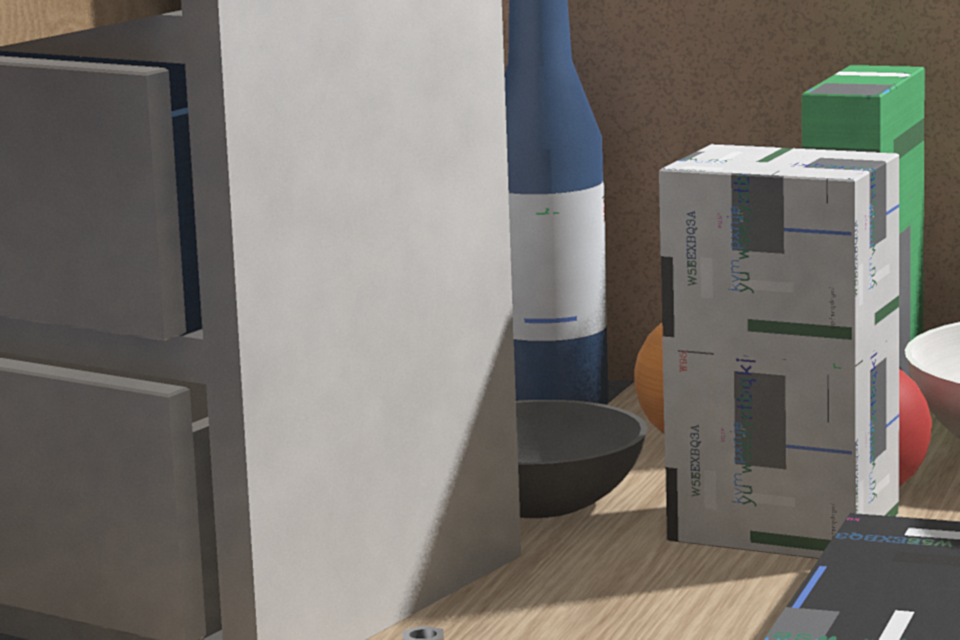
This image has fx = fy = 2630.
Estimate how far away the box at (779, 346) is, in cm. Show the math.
Physical size ~ 17.3 cm
Edge pixels: (779, 148), (779, 553)
Apparent size = 553 - 148 = 405 px
Distance = focal length * physical size / apparent size = 2630 * 17.3 / 405 = 112.3 cm
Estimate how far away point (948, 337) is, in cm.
128.6
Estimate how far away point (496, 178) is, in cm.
108.2
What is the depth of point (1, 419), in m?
1.017
